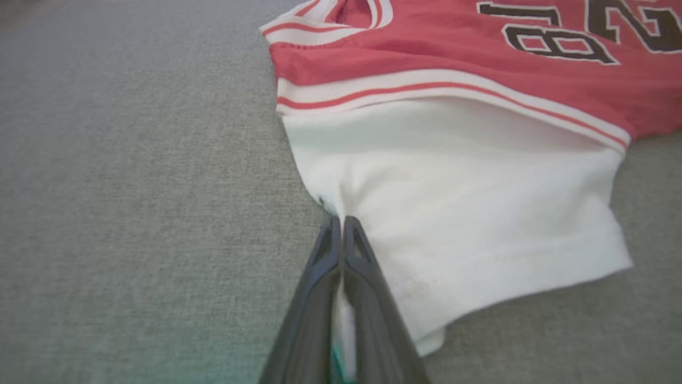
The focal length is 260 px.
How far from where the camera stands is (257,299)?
86mm

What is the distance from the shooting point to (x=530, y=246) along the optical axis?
9.2 cm

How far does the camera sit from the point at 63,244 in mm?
95

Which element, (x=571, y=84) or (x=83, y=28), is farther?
(x=83, y=28)

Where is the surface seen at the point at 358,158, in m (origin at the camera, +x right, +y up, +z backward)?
(0.008, 0.020, -0.112)

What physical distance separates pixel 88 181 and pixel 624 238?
0.226 metres

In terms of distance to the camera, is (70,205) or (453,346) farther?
(70,205)

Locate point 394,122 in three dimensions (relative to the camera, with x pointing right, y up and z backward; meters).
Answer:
(0.023, 0.035, -0.112)

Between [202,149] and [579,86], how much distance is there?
0.176m

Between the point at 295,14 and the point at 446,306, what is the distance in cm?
17.9

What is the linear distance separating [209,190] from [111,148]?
5.9 cm

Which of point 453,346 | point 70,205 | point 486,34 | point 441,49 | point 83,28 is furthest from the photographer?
point 83,28

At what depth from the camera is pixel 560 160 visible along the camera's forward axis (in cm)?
10.6

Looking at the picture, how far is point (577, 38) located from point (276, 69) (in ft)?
0.617

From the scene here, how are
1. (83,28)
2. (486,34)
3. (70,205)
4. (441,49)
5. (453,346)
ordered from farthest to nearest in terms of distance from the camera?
(83,28)
(486,34)
(441,49)
(70,205)
(453,346)

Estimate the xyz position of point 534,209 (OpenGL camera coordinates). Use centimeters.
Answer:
(7.2, -0.2, -9.6)

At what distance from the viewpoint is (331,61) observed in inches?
4.80

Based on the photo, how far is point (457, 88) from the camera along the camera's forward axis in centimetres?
11.0

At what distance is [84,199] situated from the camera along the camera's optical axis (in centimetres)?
10.5

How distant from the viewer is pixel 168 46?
0.166 m

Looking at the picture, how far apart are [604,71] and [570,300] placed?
134 mm

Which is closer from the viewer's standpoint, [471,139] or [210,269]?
[210,269]

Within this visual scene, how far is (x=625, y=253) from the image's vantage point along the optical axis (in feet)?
0.295
